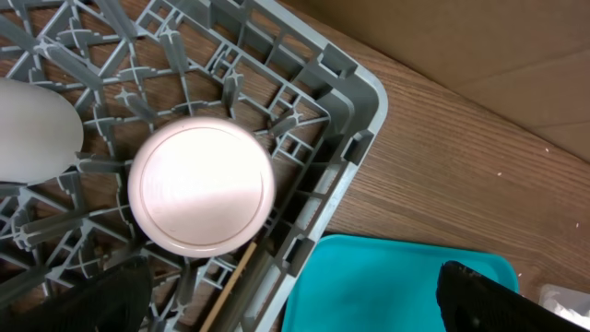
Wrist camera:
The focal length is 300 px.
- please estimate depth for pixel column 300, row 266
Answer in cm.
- 22 centimetres or so.
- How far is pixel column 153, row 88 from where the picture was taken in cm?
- 28 centimetres.
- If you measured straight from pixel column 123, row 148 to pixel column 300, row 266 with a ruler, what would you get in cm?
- My estimate is 19 centimetres.
